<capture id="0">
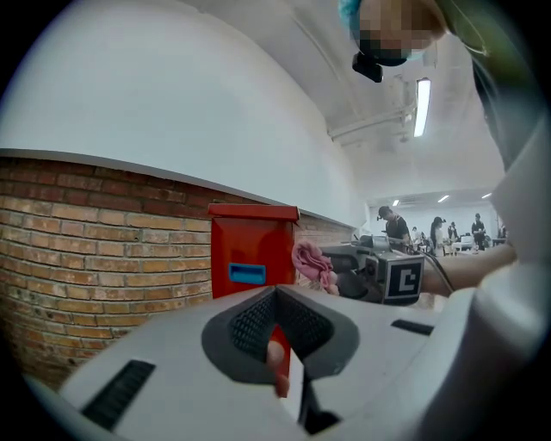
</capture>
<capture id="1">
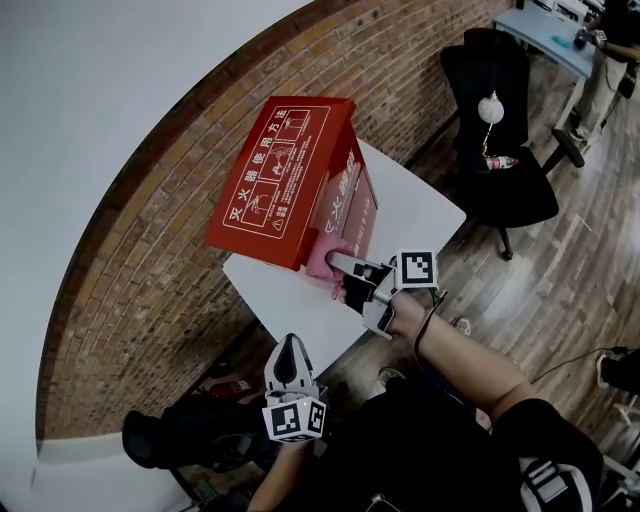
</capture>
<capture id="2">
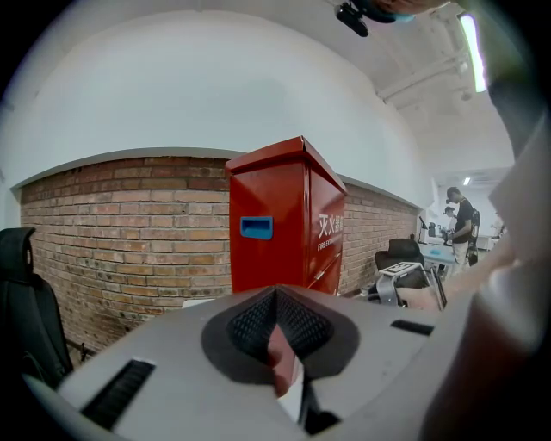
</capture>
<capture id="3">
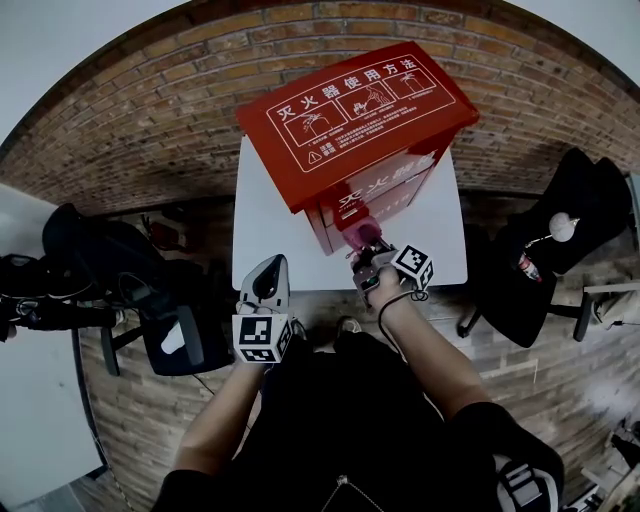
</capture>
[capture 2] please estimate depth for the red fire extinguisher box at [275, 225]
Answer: 7.8 inches
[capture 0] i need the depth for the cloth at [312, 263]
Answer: 8.2 inches
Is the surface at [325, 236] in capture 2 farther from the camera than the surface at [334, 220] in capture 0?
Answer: no
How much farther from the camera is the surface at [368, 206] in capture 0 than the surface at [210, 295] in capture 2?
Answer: 102.7 inches
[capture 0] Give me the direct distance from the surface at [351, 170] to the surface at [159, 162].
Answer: 135.8 inches
